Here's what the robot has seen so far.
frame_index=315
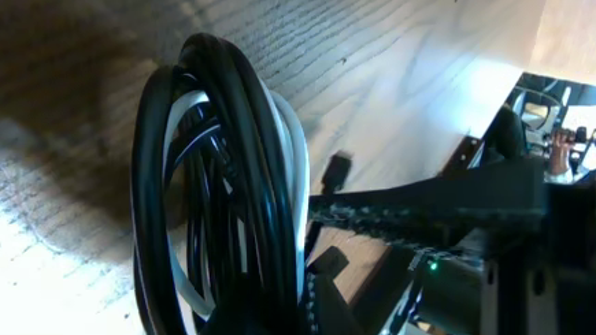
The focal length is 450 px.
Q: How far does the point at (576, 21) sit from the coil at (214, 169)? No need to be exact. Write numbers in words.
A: Eighty centimetres
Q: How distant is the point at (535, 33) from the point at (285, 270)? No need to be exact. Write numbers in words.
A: Eighty-three centimetres
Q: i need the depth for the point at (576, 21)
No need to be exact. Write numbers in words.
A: Seventy-two centimetres
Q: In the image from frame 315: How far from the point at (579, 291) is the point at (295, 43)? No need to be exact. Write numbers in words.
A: Thirteen centimetres
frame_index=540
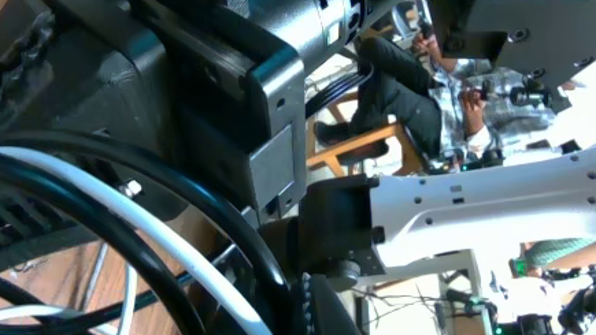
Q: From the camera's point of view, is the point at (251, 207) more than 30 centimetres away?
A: No
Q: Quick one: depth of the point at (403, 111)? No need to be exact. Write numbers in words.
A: One hundred eighty-eight centimetres
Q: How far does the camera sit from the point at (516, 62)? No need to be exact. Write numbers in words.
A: Sixteen centimetres
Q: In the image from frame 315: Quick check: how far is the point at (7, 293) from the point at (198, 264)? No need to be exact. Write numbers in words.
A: Six centimetres
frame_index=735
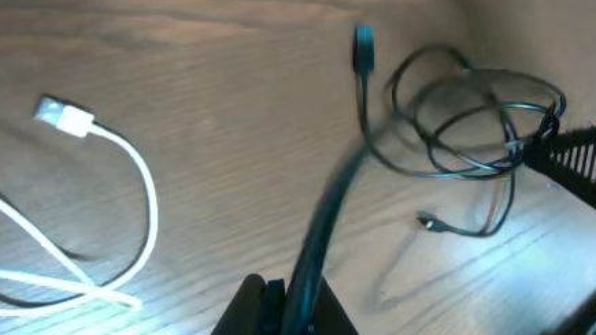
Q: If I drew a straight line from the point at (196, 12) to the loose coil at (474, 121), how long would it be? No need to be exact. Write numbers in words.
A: Thirty centimetres
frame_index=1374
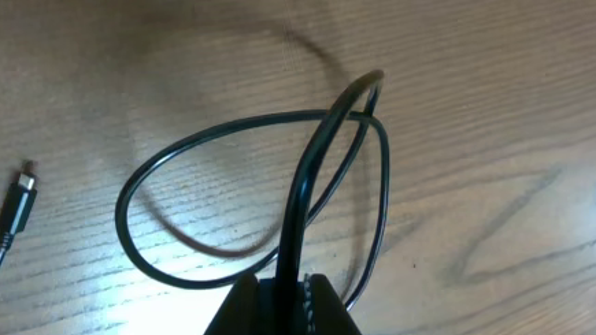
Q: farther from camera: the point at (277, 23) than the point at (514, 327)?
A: No
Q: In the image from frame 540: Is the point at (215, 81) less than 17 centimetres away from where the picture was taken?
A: Yes
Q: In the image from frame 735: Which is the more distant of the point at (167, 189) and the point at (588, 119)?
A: The point at (588, 119)
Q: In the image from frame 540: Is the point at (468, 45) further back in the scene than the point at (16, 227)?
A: Yes
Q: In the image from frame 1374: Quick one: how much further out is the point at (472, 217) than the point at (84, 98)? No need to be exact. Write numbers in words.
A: Nine centimetres
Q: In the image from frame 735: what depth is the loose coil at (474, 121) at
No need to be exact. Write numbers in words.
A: Forty-five centimetres
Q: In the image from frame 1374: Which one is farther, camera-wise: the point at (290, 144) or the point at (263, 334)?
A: The point at (290, 144)
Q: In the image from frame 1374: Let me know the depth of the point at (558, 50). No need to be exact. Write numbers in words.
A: Twenty-nine centimetres
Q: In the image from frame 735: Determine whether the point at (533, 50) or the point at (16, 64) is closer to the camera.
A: The point at (16, 64)
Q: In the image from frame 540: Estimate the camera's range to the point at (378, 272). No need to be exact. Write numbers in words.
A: Thirty-seven centimetres
